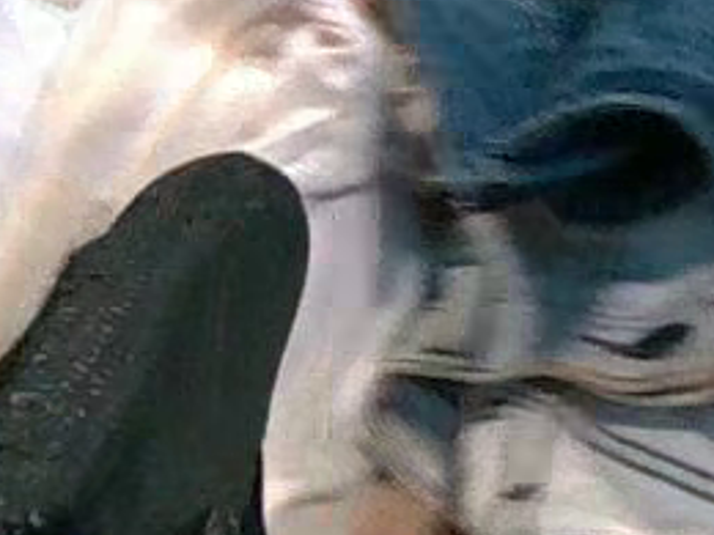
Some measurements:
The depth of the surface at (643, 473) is 237 mm.
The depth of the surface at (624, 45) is 182 mm.
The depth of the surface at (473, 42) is 273 mm.
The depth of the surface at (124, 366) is 71 mm.
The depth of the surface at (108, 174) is 255 mm.
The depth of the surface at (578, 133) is 191 mm.
